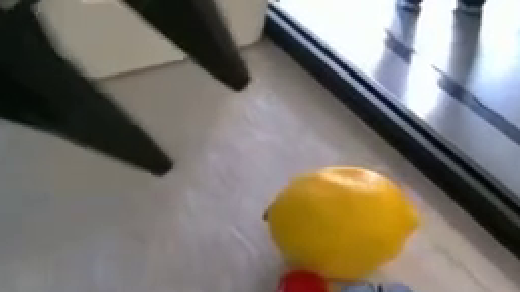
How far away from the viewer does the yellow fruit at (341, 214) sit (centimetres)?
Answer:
29.9
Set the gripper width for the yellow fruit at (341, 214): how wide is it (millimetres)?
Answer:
62
